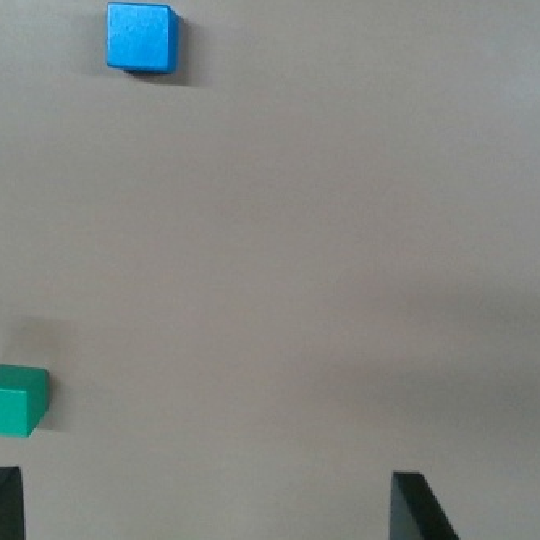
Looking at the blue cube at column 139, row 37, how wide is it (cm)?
5.6 cm
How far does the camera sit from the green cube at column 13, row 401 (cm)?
57.5 cm
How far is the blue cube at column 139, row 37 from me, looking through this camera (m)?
0.490 m
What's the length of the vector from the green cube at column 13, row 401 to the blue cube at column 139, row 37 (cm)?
34.3 cm
